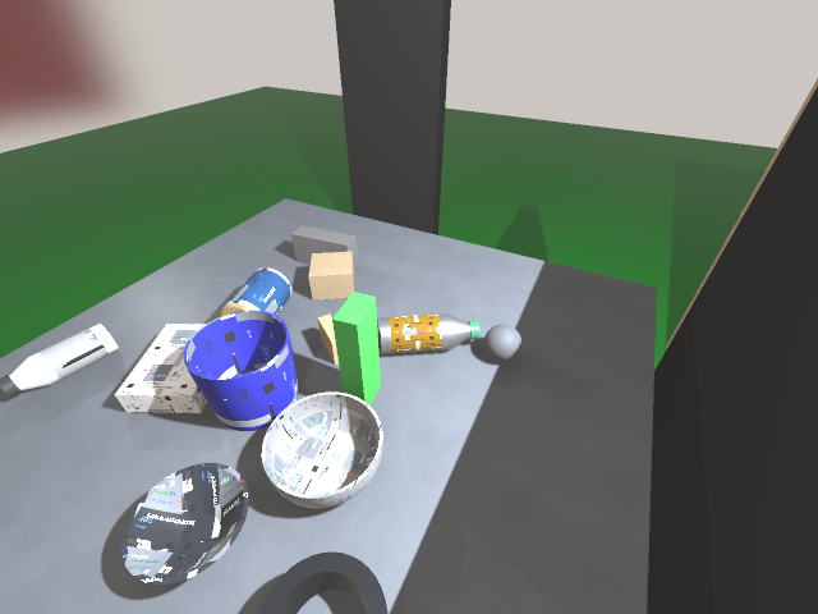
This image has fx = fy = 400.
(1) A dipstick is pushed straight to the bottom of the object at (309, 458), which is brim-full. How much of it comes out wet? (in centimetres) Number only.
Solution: 5.0
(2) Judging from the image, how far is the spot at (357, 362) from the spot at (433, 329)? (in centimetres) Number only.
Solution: 16.0
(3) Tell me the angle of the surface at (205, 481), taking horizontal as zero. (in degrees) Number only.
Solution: 49
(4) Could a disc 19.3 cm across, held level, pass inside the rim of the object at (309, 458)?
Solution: no
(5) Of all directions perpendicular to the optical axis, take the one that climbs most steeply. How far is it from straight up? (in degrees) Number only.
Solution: 39
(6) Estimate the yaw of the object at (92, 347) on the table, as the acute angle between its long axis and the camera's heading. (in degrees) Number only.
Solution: 38
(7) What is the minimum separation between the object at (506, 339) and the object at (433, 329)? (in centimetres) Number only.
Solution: 0.8
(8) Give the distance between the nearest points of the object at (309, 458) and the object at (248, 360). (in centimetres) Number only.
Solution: 2.6
